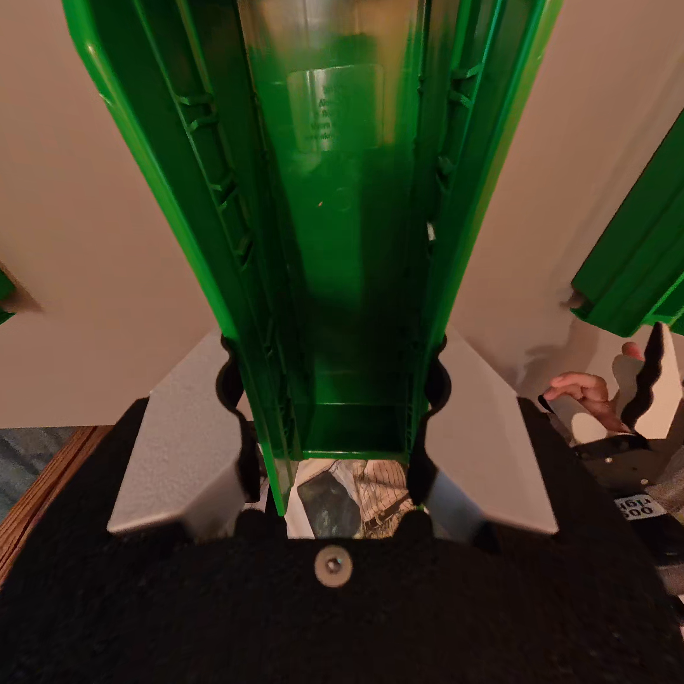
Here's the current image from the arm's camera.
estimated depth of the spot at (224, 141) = 11.7cm
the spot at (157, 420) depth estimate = 7.9cm
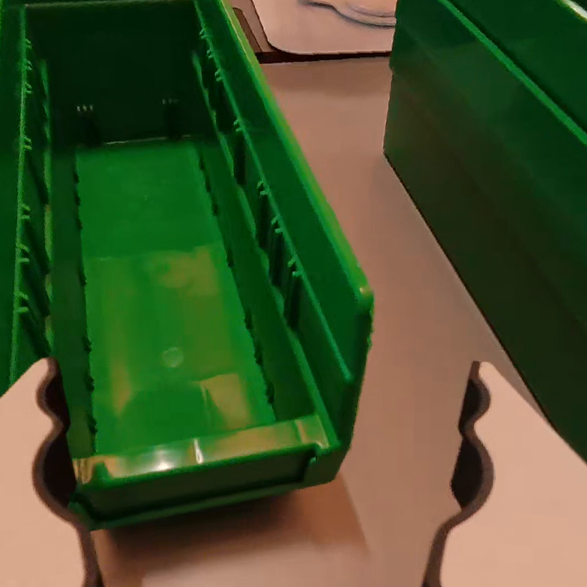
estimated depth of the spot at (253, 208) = 23.7cm
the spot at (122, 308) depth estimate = 26.9cm
